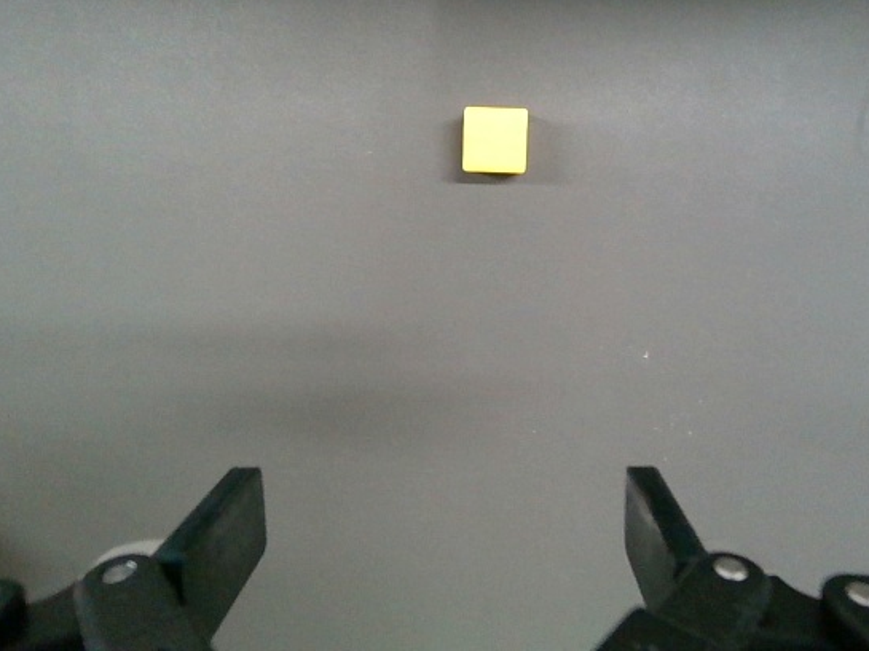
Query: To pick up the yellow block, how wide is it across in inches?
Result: It measures about 2.0 inches.
